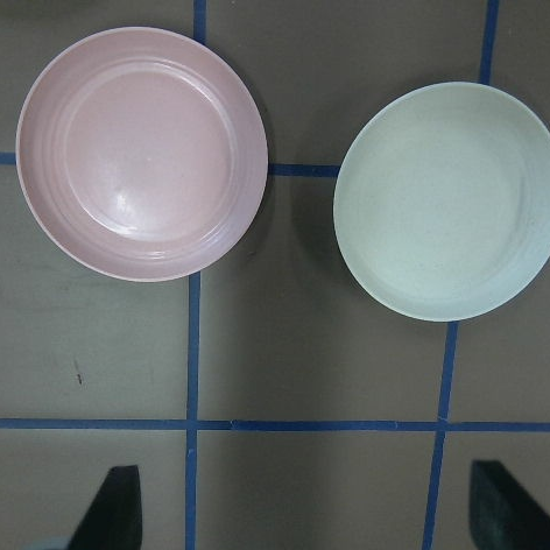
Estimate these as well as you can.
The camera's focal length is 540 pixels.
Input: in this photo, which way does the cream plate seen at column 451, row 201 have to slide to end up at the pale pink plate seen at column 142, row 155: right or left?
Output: left
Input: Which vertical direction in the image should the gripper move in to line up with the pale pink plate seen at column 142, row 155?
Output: up
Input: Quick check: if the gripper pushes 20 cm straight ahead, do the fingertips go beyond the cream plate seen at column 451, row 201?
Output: no
